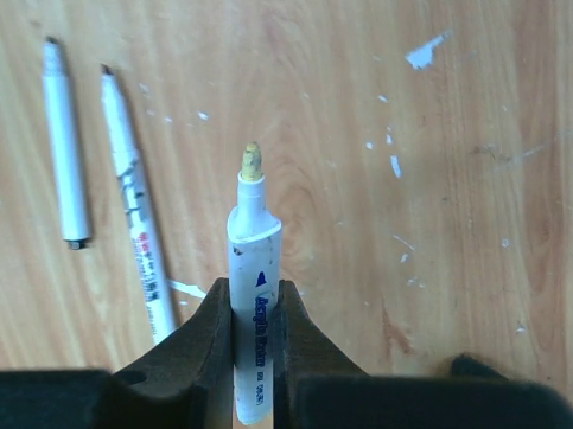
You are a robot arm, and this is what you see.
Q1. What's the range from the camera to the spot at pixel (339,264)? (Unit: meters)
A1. 0.194 metres.

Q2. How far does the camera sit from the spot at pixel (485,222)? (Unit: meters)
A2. 0.185 metres.

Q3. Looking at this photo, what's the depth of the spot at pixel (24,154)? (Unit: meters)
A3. 0.195 metres.

